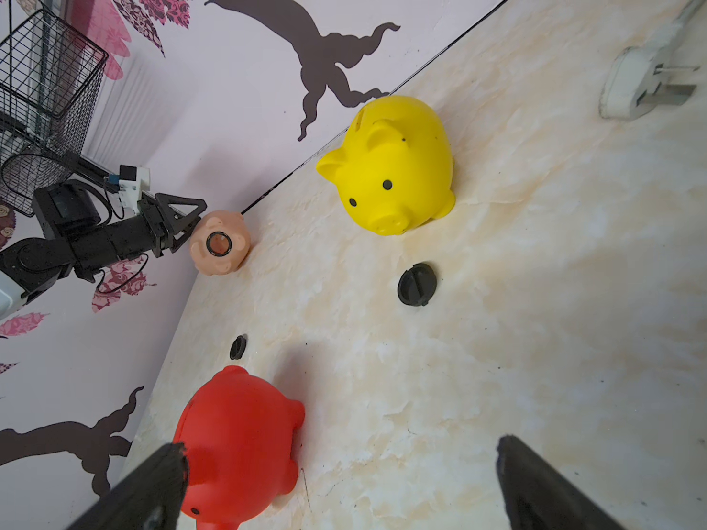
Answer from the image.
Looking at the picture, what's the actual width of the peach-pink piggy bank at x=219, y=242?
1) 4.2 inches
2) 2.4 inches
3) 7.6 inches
1)
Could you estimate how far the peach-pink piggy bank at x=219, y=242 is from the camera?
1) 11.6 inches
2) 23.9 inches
2)
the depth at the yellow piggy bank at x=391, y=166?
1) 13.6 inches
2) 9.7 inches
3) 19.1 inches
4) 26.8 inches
2)
